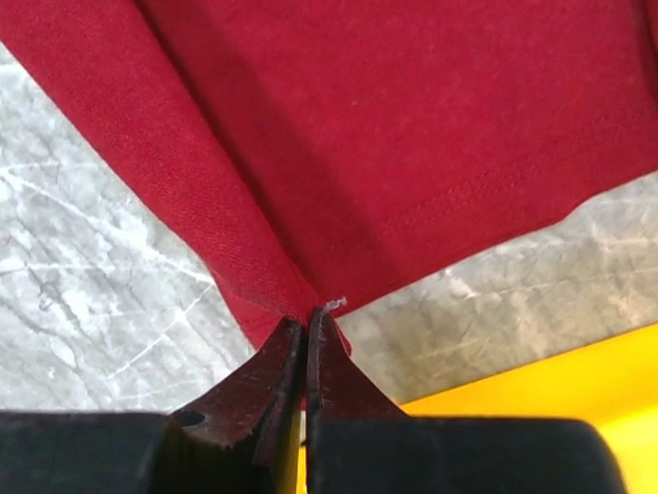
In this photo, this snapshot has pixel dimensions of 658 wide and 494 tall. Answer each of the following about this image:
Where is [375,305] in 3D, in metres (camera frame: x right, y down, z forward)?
(0.019, 0.024, 0.212)

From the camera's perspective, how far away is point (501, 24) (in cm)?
17.5

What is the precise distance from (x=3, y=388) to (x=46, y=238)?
0.078m

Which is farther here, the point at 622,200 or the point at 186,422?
the point at 622,200

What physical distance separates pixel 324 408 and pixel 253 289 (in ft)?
0.246

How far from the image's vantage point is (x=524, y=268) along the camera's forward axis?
8.16 inches

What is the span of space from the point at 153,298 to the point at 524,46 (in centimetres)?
16.9

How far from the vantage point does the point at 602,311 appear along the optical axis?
0.701 ft

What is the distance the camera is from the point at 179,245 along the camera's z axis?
8.01 inches

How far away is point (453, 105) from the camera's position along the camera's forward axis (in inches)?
7.22

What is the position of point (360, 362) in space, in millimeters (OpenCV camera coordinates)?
(14, 50, 221)

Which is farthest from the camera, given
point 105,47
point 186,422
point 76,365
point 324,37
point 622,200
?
point 76,365

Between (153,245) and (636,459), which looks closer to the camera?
(153,245)

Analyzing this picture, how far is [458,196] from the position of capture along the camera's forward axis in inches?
7.69

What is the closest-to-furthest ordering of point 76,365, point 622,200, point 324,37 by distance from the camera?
point 324,37, point 622,200, point 76,365

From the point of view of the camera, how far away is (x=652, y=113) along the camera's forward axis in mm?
183

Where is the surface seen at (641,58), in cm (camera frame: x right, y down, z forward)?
(10.8, -6.5, 17.8)

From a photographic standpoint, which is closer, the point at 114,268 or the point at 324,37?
the point at 324,37

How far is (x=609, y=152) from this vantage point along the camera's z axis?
0.617 ft

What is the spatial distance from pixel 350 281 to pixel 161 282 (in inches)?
3.03

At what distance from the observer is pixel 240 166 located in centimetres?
19.1

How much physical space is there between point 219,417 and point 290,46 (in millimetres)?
138

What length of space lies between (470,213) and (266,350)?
0.115 m
